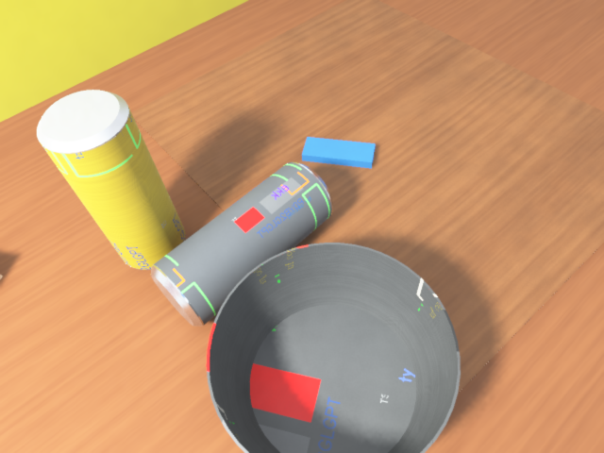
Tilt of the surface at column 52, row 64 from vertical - 0°
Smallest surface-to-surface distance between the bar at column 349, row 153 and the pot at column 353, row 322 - 5.0 inches
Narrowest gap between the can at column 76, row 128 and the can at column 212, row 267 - 0.7 inches
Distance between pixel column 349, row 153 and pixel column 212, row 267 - 6.9 inches
